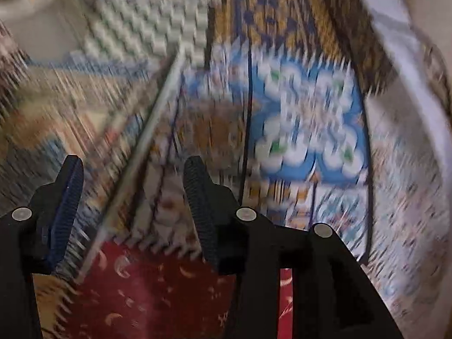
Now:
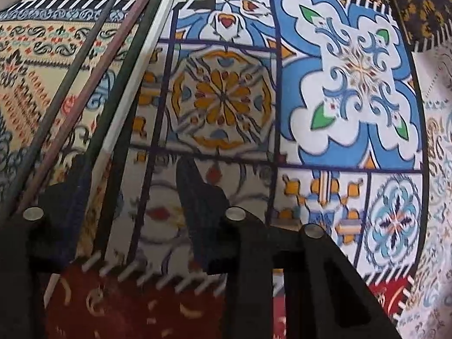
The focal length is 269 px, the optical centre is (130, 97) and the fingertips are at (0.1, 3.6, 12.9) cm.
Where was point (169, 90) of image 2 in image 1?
[176, 127]
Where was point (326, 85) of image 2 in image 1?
[282, 125]
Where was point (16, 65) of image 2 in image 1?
[71, 107]
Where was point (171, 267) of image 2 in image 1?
[174, 240]
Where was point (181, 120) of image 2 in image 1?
[183, 146]
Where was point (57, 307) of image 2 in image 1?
[95, 271]
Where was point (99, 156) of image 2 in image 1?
[130, 168]
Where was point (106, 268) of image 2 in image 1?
[132, 242]
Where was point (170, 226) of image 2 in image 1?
[174, 212]
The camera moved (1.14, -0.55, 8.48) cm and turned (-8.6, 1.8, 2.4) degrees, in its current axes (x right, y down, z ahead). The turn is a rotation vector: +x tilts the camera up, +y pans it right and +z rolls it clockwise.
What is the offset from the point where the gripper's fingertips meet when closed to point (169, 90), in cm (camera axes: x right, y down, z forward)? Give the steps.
Same point in image 1: (176, 127)
Lens distortion: small
With the camera's turn undone = (176, 127) rotated by (8.6, -1.8, -2.4) degrees = (167, 85)
Disparity in y = 85 - 90 = -5 px, too small to triangulate
Depth by eye ≈ 14.7 cm
Right of the camera = (x - centre x) × depth / focal length = (169 - 130) × 14.7 / 269 = 2.1 cm
Down from the camera = (y - centre y) × depth / focal length = (90 - 97) × 14.7 / 269 = -0.4 cm
From the fingertips = (right, down, depth) - fingertips = (2.1, -0.4, 14.7) - (0.1, 3.6, 12.9) = (2.0, -4.0, 1.8) cm
Between the fingers? no
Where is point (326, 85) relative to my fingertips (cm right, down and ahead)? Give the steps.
Same point in image 1: (282, 125)
Lens distortion: too large to triangulate
Depth by eye ≈ 12.8 cm
Right of the camera ≈ 11.6 cm
Down from the camera ≈ -0.7 cm
From the fingertips = (right, down, depth) - fingertips = (11.6, -0.7, 12.8) - (0.1, 3.6, 12.9) = (11.5, -4.3, -0.1) cm
Between the fingers? no
